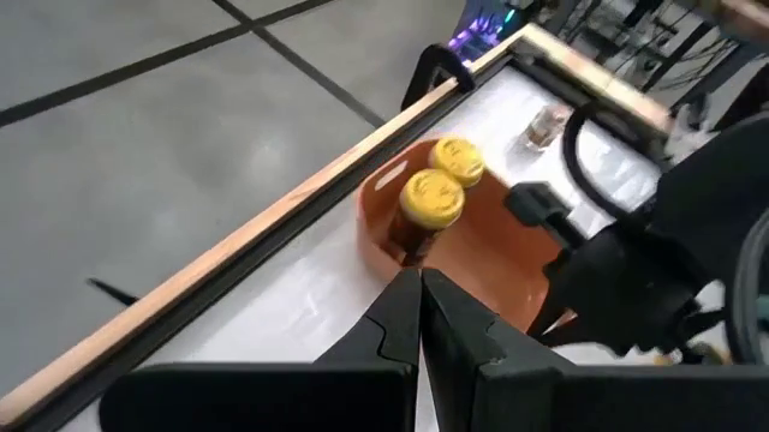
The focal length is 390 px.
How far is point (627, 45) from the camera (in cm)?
237.7
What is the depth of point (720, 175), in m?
0.17
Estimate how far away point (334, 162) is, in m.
0.45
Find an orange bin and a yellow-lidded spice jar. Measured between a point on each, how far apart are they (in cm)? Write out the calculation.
Orange bin: at (489, 252), depth ≈ 42.9 cm
Yellow-lidded spice jar: at (430, 199), depth ≈ 31.1 cm
Gap in the image plane ≈ 9.4 cm
Depth gap = 42.9 - 31.1 = 11.8 cm
Straight-line distance = √(gap in the image plane² + depth gap²) = √(9.4² + 11.8²) = 15.1 cm
